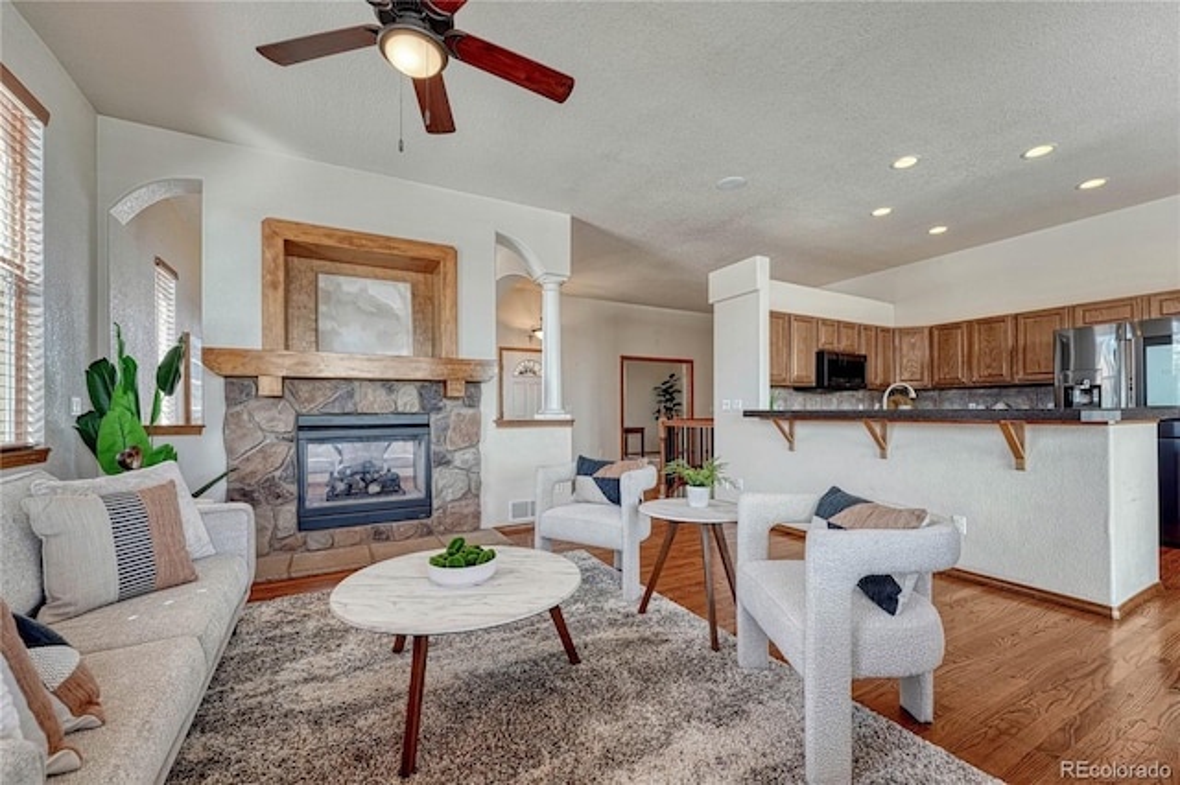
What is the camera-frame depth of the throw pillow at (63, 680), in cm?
110.6
